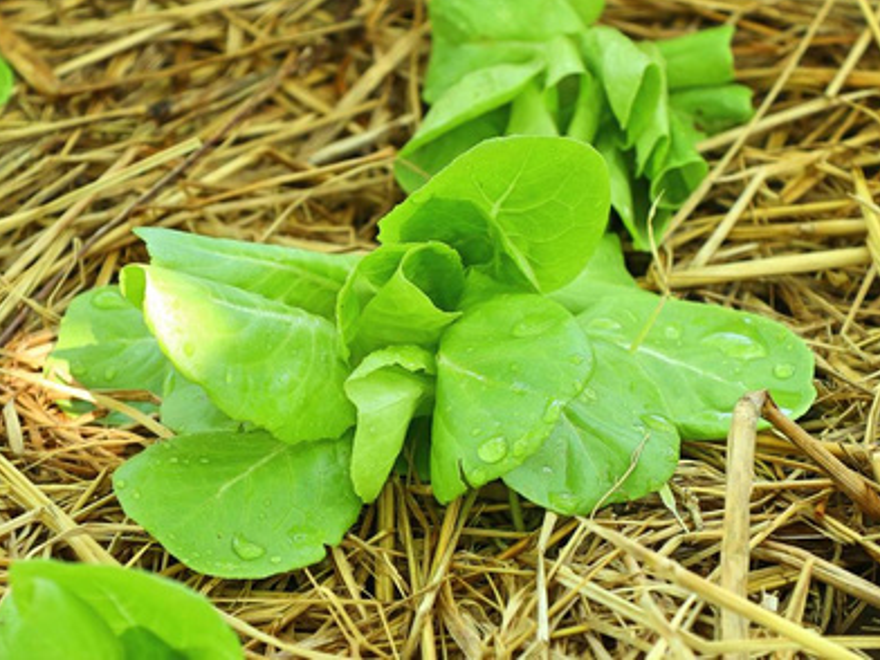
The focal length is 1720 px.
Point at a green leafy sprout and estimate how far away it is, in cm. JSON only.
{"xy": [411, 367], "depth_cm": 54.0}
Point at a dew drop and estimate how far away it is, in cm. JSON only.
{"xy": [735, 346], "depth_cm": 58.6}
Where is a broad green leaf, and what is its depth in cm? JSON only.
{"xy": [241, 501], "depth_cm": 54.1}
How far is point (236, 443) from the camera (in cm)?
55.9
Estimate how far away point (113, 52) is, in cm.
76.7
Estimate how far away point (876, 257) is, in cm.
64.6
